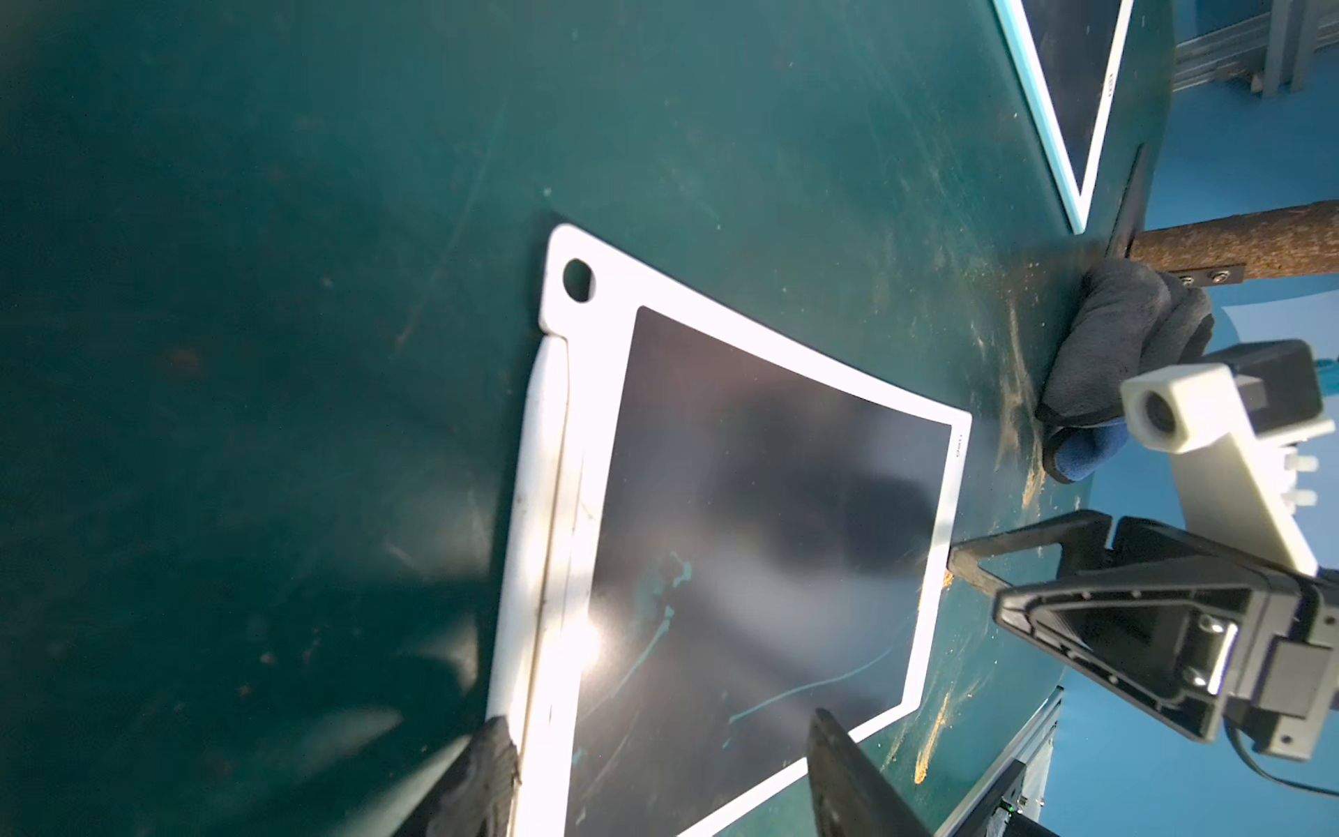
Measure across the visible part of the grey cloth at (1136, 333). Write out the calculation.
True size ≈ 11.7 cm
Edges: (1104, 422), (1159, 273)
Size in pixels = √((1159 − 1104)² + (422 − 273)²) = 159 px
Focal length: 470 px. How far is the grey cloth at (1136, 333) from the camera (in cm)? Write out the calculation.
Distance = focal length × true size ÷ size in pixels = 470 × 11.7 ÷ 159 = 34.6 cm
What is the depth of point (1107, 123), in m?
0.329
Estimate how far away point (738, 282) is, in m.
0.128
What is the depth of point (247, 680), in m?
0.073
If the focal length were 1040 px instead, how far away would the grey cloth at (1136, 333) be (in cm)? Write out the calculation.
Distance = focal length × true size ÷ size in pixels = 1040 × 11.7 ÷ 159 = 76.5 cm
